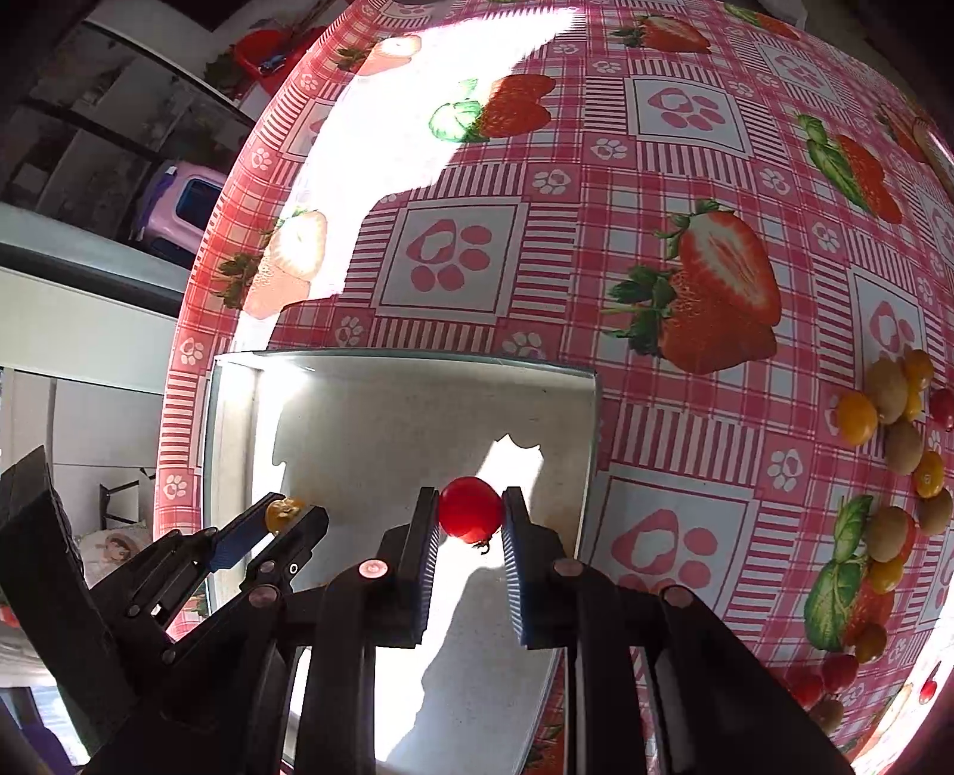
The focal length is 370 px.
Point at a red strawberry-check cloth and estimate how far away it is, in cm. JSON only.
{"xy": [465, 176], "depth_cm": 17.7}
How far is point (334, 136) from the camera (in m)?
0.216
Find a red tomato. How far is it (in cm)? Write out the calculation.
Location: (468, 507)
Edge pixels: (442, 491), (496, 529)
Span in the image = sqrt((496 - 442)^2 + (529 - 491)^2) = 66 px
Real span: about 2.1 cm
Depth = focal length * real span / span in the image = 370 * 2.1 / 66 = 11.8 cm
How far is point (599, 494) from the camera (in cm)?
13.9
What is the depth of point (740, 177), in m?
0.122
